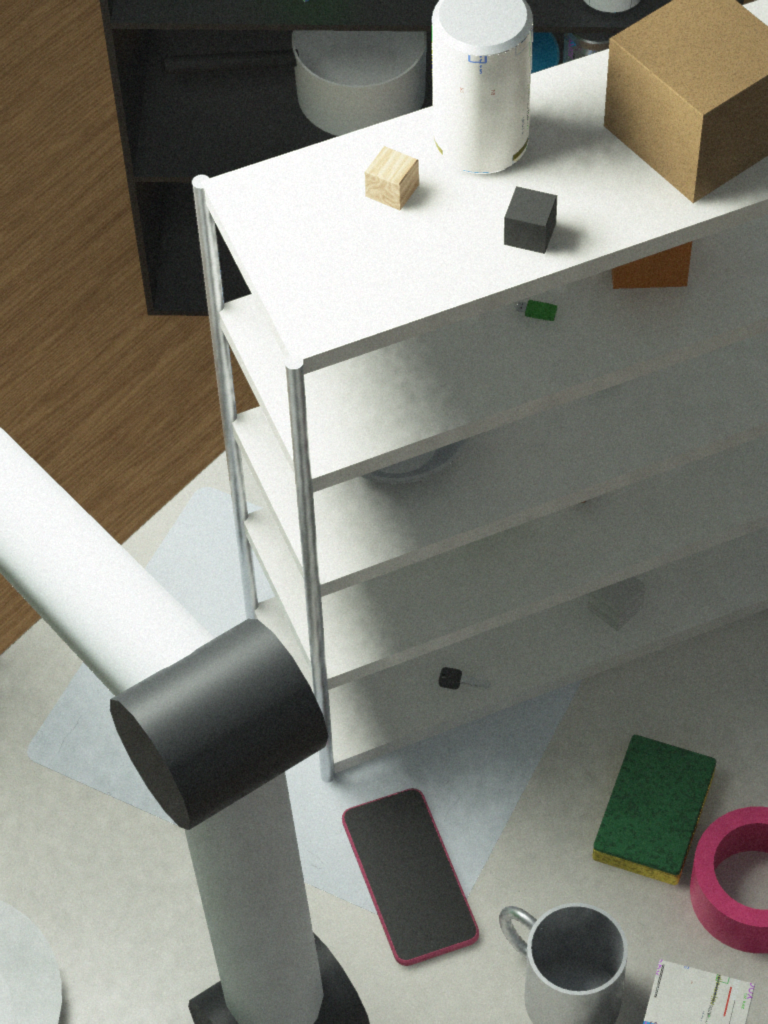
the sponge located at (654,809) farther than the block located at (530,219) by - 0.4 m.
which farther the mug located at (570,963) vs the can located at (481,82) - The mug.
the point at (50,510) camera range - 1.7 m.
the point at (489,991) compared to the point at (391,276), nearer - The point at (391,276).
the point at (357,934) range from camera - 2.1 m.
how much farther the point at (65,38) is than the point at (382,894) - 1.7 m.
